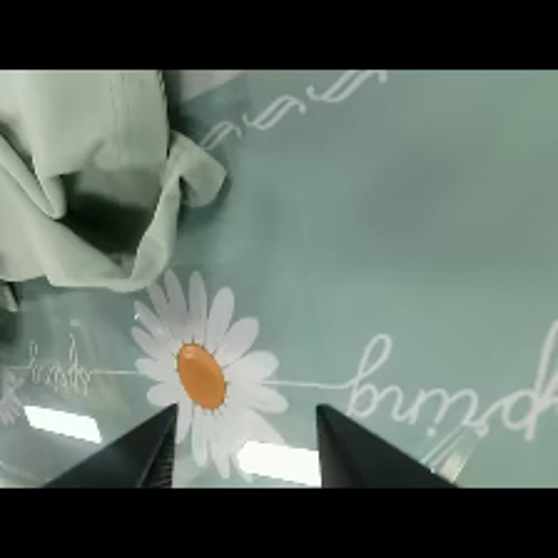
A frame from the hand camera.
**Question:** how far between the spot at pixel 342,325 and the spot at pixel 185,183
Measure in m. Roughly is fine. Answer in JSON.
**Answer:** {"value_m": 0.10}

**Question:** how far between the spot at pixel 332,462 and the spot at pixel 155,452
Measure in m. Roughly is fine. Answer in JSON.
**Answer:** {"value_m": 0.05}

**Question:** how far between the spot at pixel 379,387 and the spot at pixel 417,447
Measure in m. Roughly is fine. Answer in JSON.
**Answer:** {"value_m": 0.03}

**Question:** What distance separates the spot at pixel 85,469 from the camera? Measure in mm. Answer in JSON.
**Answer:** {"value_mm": 139}

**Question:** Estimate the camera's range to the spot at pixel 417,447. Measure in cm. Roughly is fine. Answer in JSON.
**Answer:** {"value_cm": 23}

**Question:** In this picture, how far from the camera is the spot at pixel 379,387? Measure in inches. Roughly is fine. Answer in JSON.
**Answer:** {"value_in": 9}

